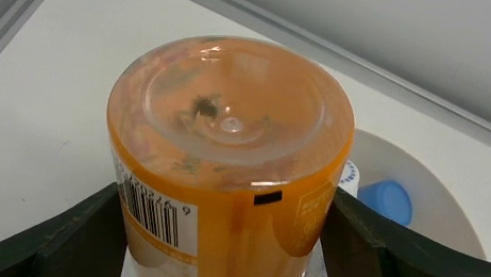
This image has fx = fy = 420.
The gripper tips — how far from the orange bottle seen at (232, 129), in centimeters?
5.1cm
